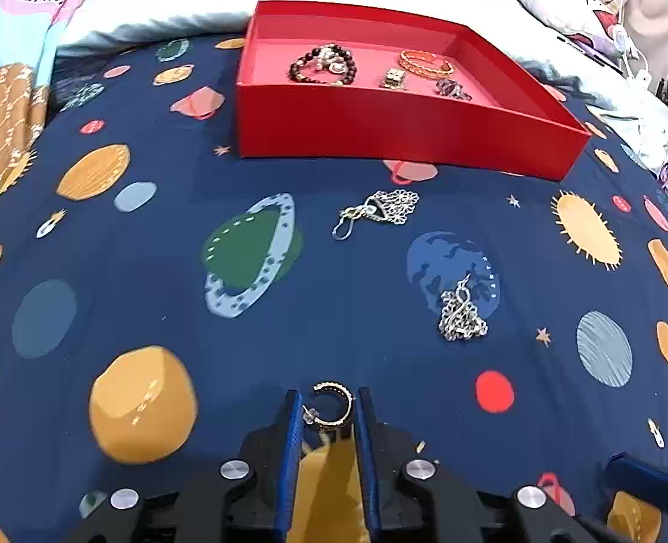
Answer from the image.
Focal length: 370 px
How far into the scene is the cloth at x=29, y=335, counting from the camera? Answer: Close to 4.9 inches.
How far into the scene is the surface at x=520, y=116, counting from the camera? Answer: Close to 7.6 inches.
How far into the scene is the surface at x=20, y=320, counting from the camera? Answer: Close to 5.1 inches.
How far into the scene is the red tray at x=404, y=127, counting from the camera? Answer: Close to 7.9 inches.
